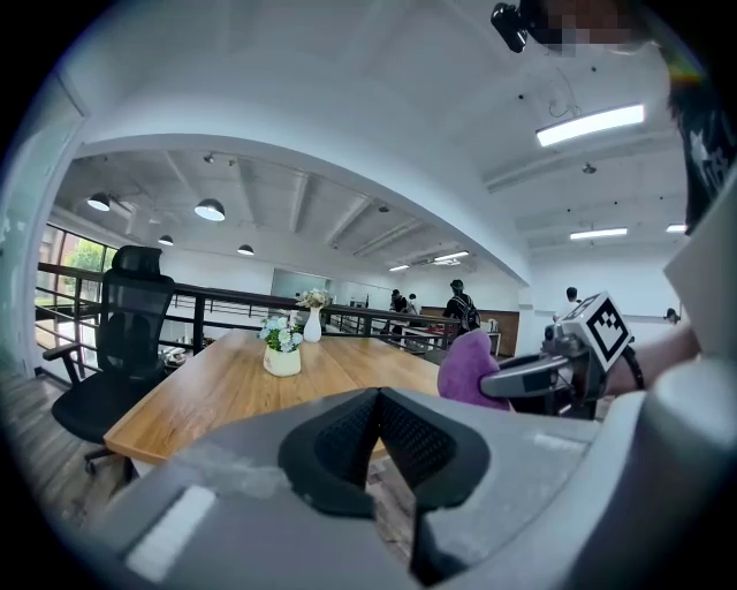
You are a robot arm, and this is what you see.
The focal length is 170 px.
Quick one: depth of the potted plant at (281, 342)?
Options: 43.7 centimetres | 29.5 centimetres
43.7 centimetres
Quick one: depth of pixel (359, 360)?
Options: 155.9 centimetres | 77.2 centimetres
77.2 centimetres
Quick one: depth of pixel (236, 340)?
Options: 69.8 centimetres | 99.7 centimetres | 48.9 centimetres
69.8 centimetres
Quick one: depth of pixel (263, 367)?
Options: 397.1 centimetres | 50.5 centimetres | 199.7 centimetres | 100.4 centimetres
50.5 centimetres
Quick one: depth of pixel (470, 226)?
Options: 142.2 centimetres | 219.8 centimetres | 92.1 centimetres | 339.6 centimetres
219.8 centimetres
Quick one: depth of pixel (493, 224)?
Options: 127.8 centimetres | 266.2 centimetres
266.2 centimetres
